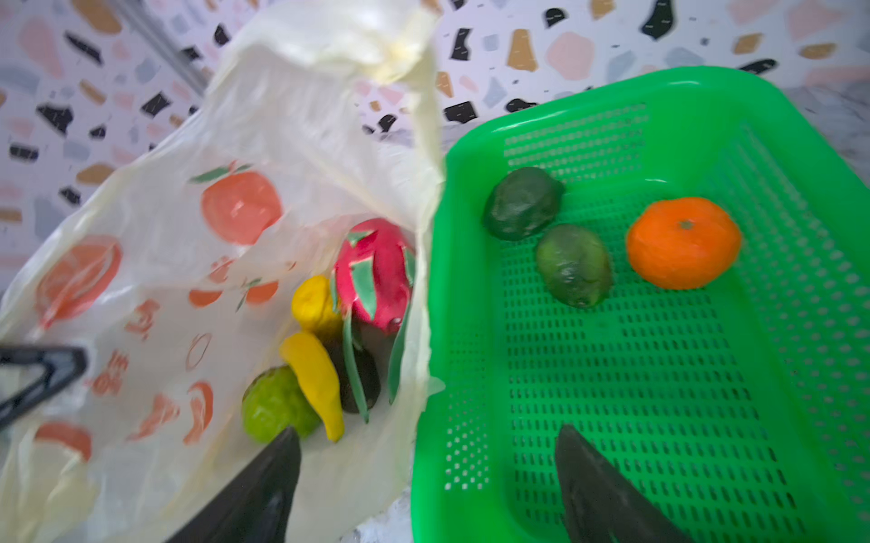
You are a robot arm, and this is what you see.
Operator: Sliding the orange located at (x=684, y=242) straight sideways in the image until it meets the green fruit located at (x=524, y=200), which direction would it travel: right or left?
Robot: left
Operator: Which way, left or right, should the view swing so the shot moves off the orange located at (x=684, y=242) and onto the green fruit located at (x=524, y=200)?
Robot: left
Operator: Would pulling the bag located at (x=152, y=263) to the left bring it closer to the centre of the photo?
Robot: no
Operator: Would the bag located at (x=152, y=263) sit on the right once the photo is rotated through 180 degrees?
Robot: yes
